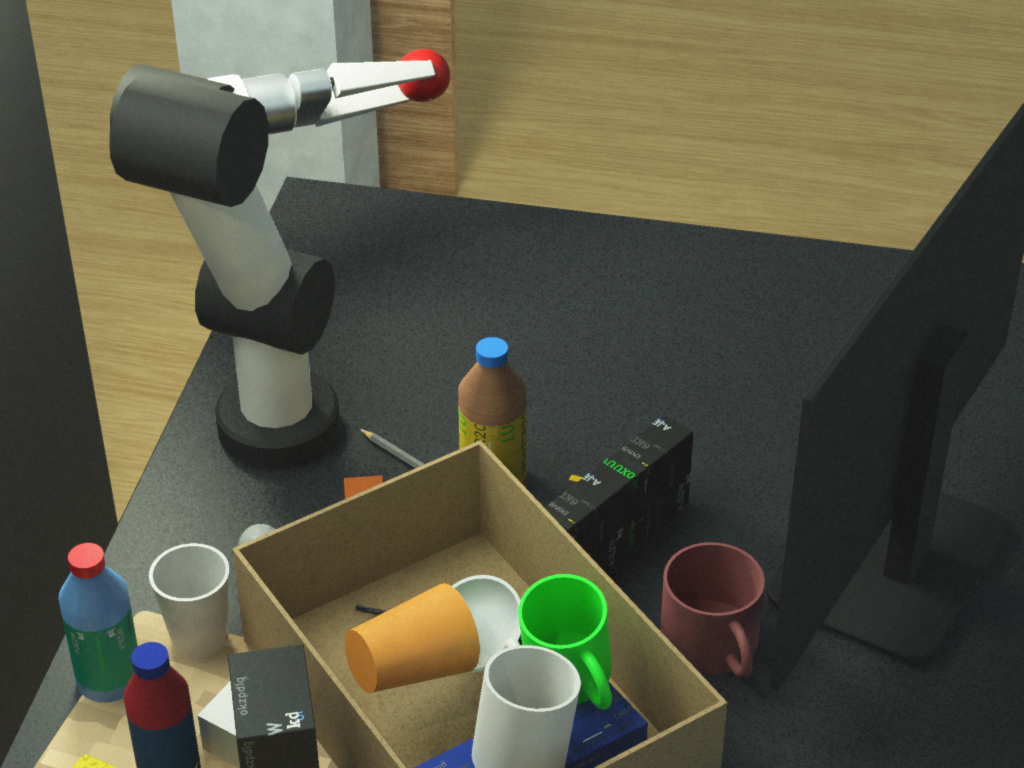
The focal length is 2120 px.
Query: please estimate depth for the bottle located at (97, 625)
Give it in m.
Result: It's roughly 1.83 meters from the lens.
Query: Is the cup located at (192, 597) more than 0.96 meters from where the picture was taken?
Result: Yes
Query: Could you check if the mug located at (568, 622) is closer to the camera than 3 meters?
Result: Yes
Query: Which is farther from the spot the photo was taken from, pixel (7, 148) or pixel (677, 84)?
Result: Pixel (677, 84) is further away.
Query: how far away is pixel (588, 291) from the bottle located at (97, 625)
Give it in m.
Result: Roughly 0.75 meters.
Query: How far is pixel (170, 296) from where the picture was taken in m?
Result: I'd estimate 3.56 meters.
